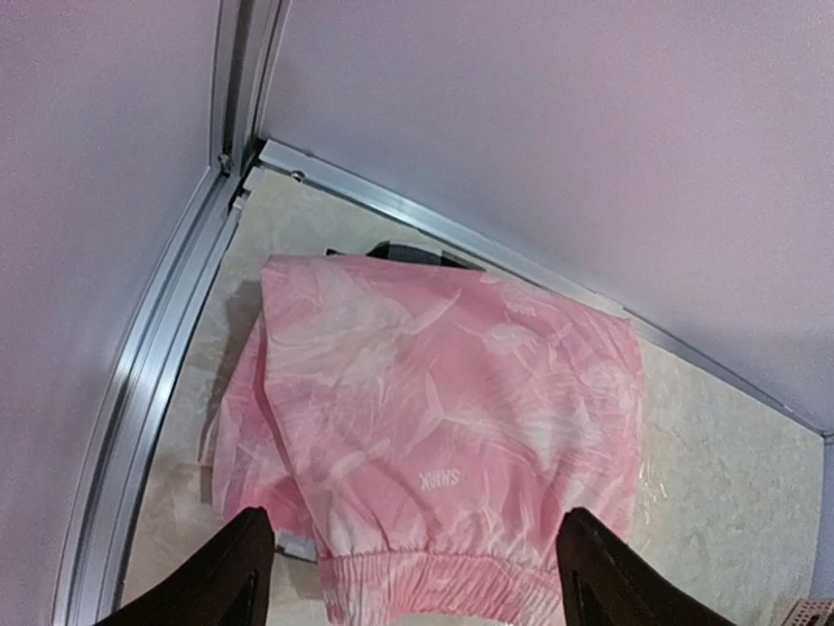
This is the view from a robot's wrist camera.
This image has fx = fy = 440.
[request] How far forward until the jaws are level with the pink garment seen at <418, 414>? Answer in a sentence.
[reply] Ignoring sideways offset, the pink garment seen at <418, 414> is ahead of the fingertips along the tool axis by 11.7 centimeters.
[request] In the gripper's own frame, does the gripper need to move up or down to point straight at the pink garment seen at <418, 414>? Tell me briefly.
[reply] It's down in the gripper's frame.
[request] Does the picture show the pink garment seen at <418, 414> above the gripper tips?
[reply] Yes.
